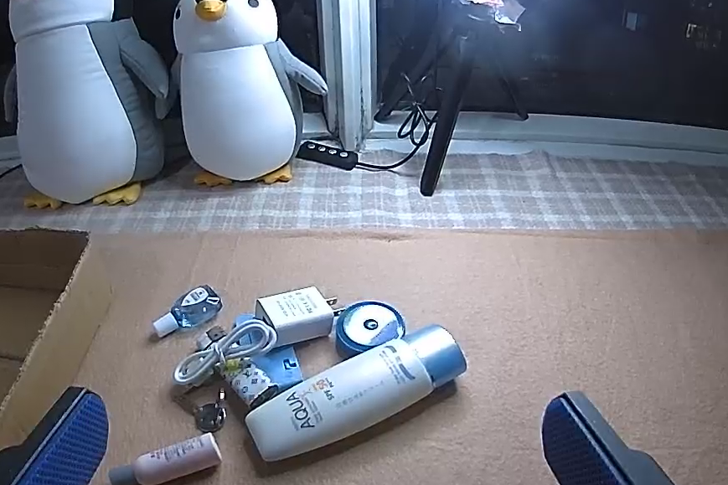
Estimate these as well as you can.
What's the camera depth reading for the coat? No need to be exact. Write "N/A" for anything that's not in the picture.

N/A

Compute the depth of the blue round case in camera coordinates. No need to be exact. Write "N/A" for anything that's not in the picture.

Looks like 37 cm.

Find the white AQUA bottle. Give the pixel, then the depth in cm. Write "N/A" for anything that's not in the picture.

(353, 402), 30 cm

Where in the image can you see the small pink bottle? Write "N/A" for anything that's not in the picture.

(170, 458)

